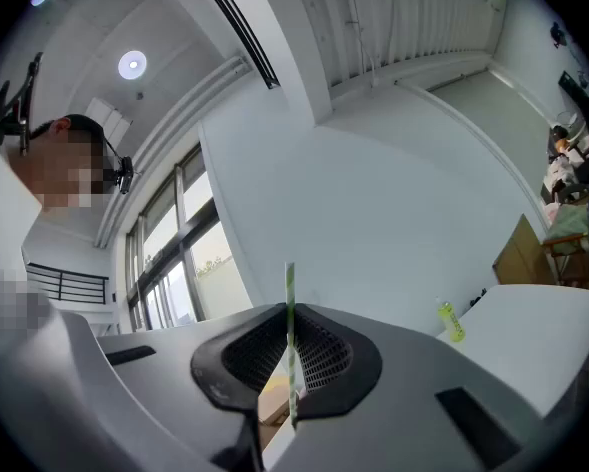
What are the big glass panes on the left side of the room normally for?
Letting in daylight

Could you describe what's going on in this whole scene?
A gripper with black, mesh-like fingers holds a green-and-white striped straw upright in a bright room with white walls and tall windows. A person wearing something on their head is at the left, with their face pixelated. On the right there is a white table with a yellow-green bottle on it, and some clutter behind it.

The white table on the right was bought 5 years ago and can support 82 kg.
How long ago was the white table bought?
The white table was bought 5 years ago.

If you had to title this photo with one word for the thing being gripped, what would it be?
Straw

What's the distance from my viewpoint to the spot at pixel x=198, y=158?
~2.44 m

